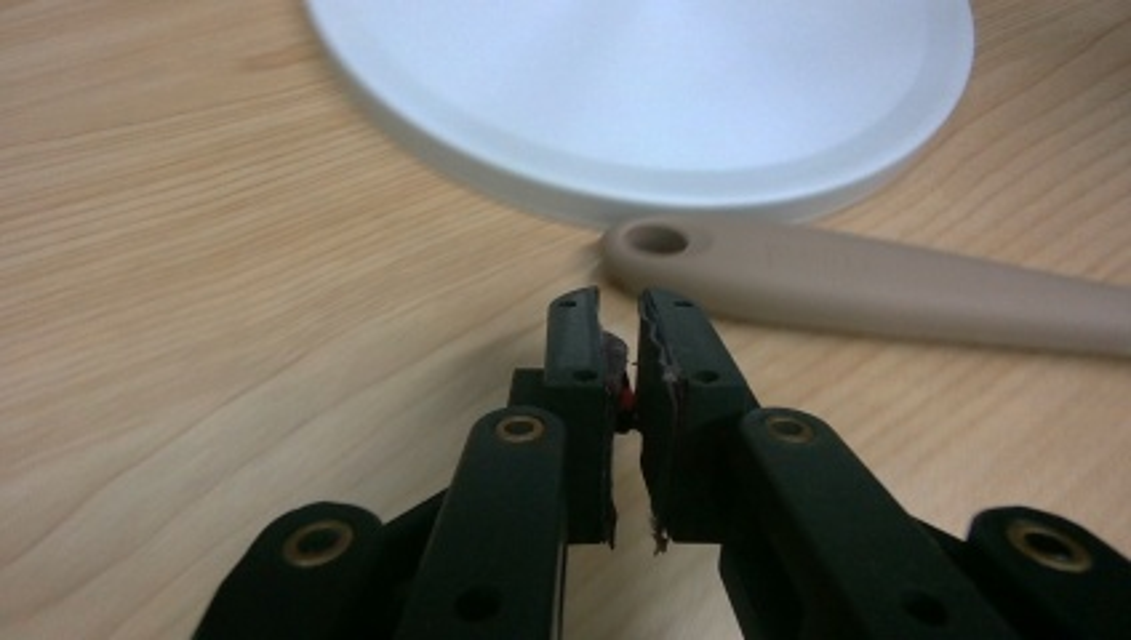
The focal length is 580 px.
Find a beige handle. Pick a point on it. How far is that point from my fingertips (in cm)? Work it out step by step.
Where the fingertips would meet: pixel (617, 330), depth ≈ 11.2 cm
Beige handle: pixel (766, 273), depth ≈ 12.5 cm
Ahead = object depth − fingertip depth = 12.5 − 11.2 = 1.3 cm
Right of the fingertips ≈ 3.4 cm
Down from the fingertips ≈ -1.2 cm
Straight-line distance = √(ahead² + right² + down²) = √(1.3² + 3.4² + (-1.2)²) = 3.8 cm
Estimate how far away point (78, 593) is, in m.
0.101
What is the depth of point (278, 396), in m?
0.120
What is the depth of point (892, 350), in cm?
13.7
